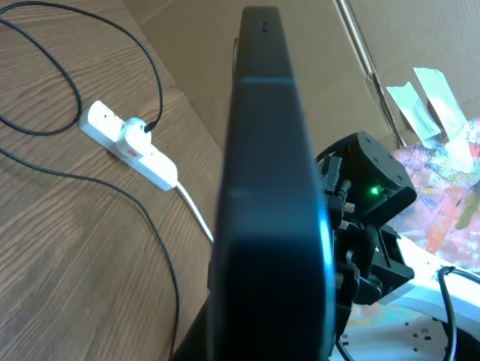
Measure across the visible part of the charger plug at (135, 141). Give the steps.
Physical size ≈ 19.5 cm
Edge pixels: (88, 108), (177, 172)
Apparent size = √((177 − 88)² + (172 − 108)²) = 110 px
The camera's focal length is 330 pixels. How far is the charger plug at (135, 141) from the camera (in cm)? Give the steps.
Distance from the camera = focal length × physical size ÷ apparent size = 330 × 19.5 ÷ 110 = 58.5 cm
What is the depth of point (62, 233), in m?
0.419
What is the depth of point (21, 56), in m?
0.470
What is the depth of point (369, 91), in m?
0.806
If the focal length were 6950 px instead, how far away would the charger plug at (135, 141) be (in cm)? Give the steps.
Distance from the camera = focal length × physical size ÷ apparent size = 6950 × 19.5 ÷ 110 = 1232.0 cm
